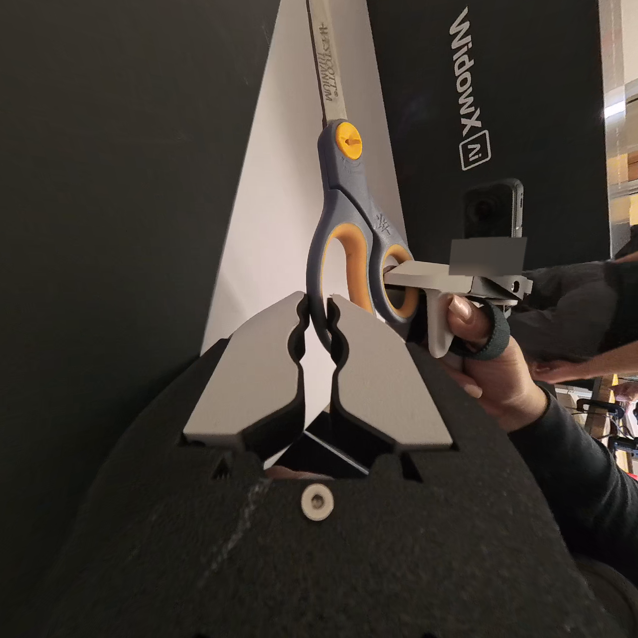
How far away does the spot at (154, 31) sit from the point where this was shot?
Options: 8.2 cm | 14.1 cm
8.2 cm
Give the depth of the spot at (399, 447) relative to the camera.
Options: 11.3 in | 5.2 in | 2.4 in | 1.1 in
2.4 in
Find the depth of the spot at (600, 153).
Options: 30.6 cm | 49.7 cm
30.6 cm
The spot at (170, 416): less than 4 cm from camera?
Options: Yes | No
No
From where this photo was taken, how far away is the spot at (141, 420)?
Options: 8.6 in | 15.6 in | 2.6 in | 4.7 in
2.6 in
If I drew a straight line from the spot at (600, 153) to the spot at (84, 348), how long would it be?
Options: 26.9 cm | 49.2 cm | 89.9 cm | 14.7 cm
49.2 cm
